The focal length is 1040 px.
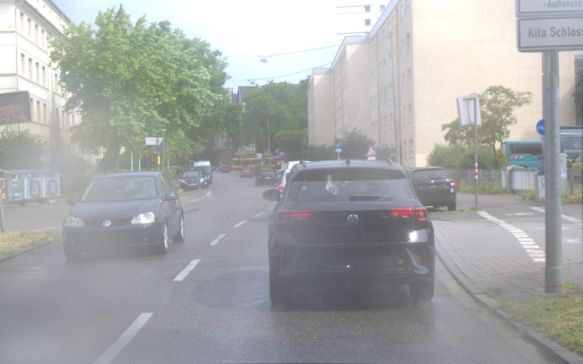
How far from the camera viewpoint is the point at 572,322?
30.4 ft

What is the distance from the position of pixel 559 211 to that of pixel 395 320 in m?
19.8

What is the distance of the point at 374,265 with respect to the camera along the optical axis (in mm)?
10281

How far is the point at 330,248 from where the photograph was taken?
10376mm

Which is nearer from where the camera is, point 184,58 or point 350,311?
point 350,311

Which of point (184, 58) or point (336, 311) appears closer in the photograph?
point (336, 311)

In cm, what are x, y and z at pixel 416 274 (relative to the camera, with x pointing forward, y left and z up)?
(1035, -127, -95)

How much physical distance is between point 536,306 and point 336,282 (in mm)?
2125

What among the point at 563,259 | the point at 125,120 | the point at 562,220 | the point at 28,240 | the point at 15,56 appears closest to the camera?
the point at 563,259

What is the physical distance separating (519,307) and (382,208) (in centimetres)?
166

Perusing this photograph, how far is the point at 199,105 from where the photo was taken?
62712mm

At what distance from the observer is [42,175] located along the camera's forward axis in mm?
48473

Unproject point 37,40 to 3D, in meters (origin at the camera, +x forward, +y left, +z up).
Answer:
(76.95, 18.67, 10.13)

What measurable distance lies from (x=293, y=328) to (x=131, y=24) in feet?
168

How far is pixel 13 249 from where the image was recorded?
19.3 meters

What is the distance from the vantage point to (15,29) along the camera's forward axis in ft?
237

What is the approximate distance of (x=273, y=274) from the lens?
34.3ft

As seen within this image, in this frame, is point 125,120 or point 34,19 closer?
point 125,120

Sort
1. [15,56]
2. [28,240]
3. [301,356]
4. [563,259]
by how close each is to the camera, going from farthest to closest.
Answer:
1. [15,56]
2. [28,240]
3. [563,259]
4. [301,356]

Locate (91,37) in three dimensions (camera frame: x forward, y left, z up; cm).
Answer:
(6156, 1172, 830)

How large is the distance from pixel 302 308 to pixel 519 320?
2148 millimetres

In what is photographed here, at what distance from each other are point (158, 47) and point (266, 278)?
5255cm

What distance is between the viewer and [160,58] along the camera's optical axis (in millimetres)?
58583
